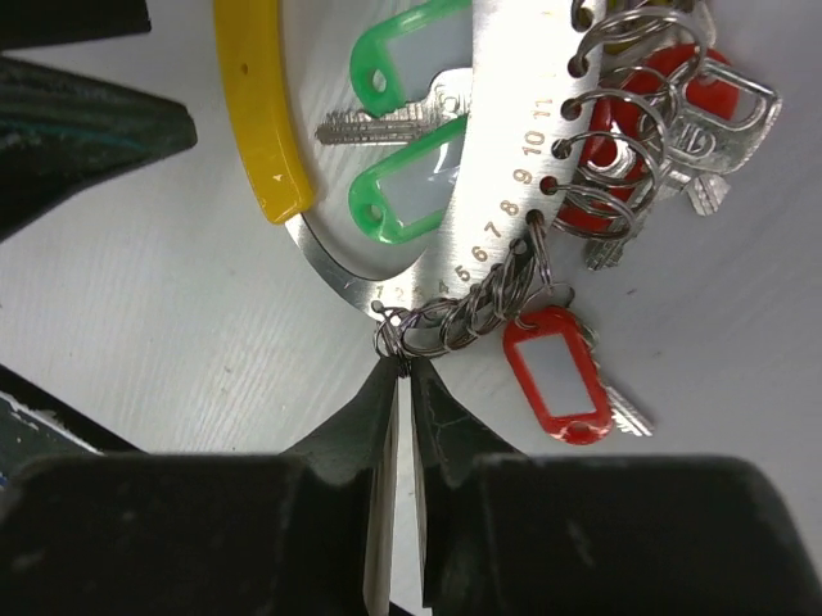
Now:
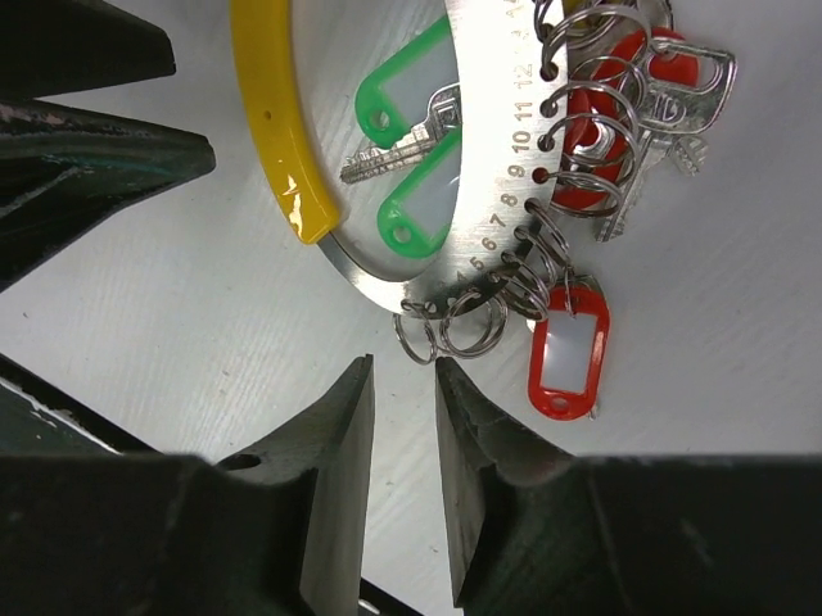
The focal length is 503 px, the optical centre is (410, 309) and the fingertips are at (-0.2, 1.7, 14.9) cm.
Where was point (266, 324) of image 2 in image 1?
[274, 314]
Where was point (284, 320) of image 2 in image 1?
[296, 309]
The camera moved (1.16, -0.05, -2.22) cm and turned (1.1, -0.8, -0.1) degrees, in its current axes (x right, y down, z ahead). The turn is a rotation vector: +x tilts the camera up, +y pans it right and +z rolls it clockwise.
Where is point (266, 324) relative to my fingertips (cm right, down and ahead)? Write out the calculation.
In image 1: (274, 314)
Lens distortion: small
Corrected for the turn = (274, 314) rotated by (-1.1, 0.8, 0.1) degrees = (281, 323)
Parallax in x = 281 - 266 = 15 px
Pixels from centre = 281 - 410 = -129 px
Depth = (focal length * move right - pixels from centre * move ahead) / parallax = (503 * 1.16 - (-129) * (-2.22)) / 15 = (583.48 - 286.38) / 15 = 297.1 / 15 = 19.8 cm
Right of the camera = (x - centre x) * depth / focal length = (266 - 410) * 19.8 / 503 = -5.7 cm
Down from the camera = (y - centre y) * depth / focal length = (324 - 309) * 19.8 / 503 = 0.6 cm
Offset = (right, down, depth) - fingertips = (-5.7, 0.6, 19.8) - (-0.2, 1.7, 14.9) = (-5.5, -1.1, 4.9) cm
Between the fingers? no
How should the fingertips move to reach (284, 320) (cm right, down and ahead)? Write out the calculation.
In image 1: (296, 309)
Lens distortion: small
Corrected for the turn = (296, 309) rotated by (-1.1, 0.8, 0.1) degrees = (303, 318)
Parallax in x = 303 - 284 = 19 px
Pixels from centre = 303 - 410 = -107 px
Depth = (focal length * move right - pixels from centre * move ahead) / parallax = (503 * 1.16 - (-107) * (-2.22)) / 19 = (583.48 - 237.54) / 19 = 345.94 / 19 = 18.2 cm
Right of the camera = (x - centre x) * depth / focal length = (284 - 410) * 18.2 / 503 = -4.6 cm
Down from the camera = (y - centre y) * depth / focal length = (320 - 309) * 18.2 / 503 = 0.4 cm
Offset = (right, down, depth) - fingertips = (-4.6, 0.4, 18.2) - (-0.2, 1.7, 14.9) = (-4.4, -1.3, 3.3) cm
Between the fingers? no
